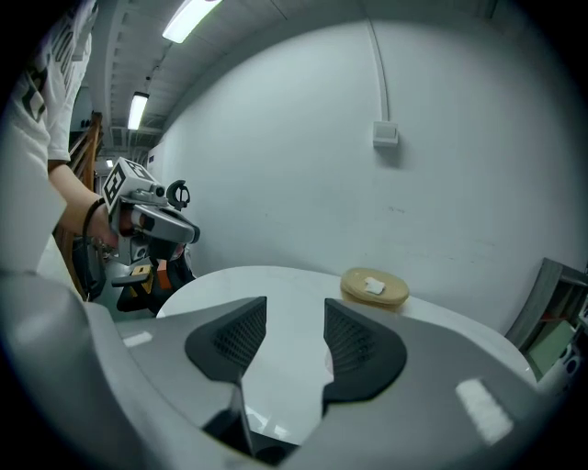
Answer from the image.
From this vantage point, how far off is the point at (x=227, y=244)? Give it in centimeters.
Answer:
97.3 cm
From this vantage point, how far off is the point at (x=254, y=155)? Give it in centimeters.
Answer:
72.2 cm
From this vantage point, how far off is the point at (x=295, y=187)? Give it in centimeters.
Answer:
63.7 cm
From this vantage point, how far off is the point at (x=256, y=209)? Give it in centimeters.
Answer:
77.4 cm
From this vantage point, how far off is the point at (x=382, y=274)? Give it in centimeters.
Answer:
44.3 cm
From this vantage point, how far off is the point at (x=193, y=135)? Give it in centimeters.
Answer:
107.8 cm
